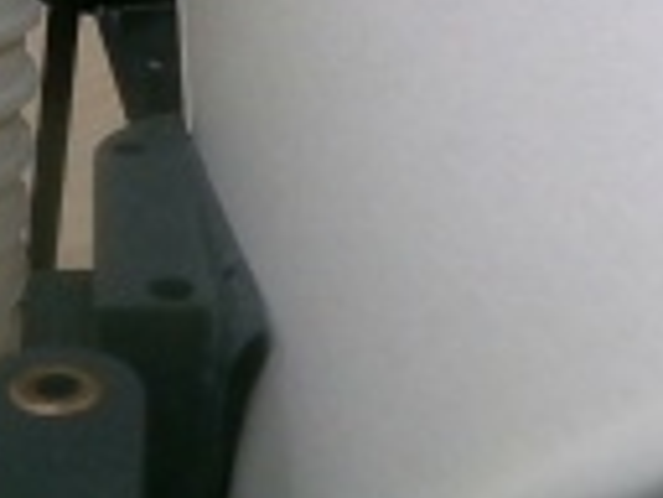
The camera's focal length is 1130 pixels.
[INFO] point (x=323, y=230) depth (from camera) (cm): 8.3
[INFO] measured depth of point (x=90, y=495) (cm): 6.3
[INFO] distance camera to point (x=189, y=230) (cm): 8.9
